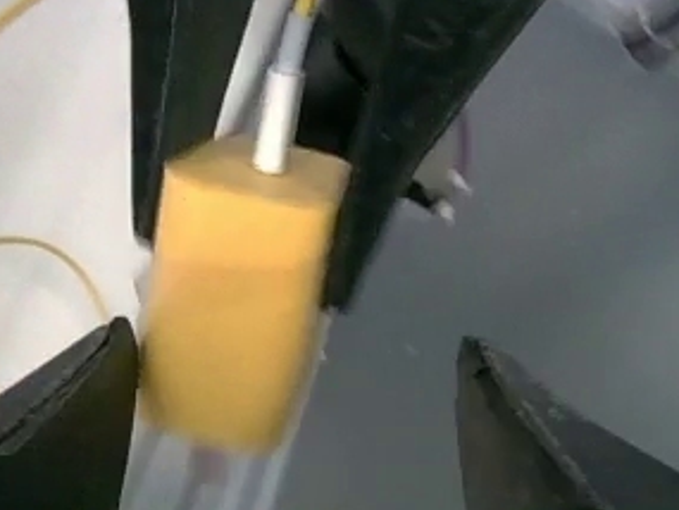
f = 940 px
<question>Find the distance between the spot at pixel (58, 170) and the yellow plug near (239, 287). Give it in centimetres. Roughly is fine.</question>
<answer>40 cm or so.</answer>
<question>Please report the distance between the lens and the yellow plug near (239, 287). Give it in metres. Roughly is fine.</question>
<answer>It's about 0.14 m away.</answer>
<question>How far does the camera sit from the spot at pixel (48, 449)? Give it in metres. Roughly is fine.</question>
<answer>About 0.10 m.</answer>
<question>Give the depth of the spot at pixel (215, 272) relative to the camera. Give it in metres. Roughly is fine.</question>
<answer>0.14 m.</answer>
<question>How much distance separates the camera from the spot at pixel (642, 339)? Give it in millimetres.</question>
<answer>Its depth is about 685 mm.</answer>
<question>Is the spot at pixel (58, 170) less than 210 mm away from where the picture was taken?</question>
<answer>No</answer>
